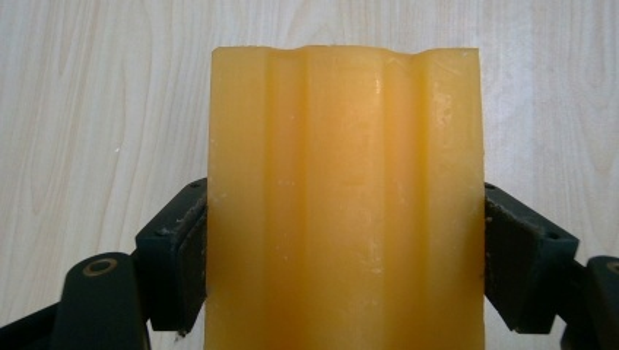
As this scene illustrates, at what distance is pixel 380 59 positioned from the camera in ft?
0.248

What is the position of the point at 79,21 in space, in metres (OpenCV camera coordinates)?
(-0.168, -0.113, 0.229)

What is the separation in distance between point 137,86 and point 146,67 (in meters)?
0.015

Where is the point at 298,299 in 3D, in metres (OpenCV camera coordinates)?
(-0.003, 0.029, 0.075)

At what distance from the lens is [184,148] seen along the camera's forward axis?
0.208 metres

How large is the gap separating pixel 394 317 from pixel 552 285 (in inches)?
1.33

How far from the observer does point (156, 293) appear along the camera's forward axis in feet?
0.221

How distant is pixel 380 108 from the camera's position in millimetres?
75

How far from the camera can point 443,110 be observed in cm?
7.7

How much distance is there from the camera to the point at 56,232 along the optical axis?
0.210 m

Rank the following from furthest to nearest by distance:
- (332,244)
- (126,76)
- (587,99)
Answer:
(126,76)
(587,99)
(332,244)

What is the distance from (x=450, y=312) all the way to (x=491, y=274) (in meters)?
0.014

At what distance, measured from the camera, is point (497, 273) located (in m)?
0.075

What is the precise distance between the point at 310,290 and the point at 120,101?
0.686 ft

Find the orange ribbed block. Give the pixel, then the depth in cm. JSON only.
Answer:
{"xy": [343, 197], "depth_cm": 7.4}

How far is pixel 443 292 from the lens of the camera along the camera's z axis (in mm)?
76

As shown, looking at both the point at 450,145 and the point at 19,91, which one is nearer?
the point at 450,145

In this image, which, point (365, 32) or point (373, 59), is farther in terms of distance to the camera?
point (365, 32)
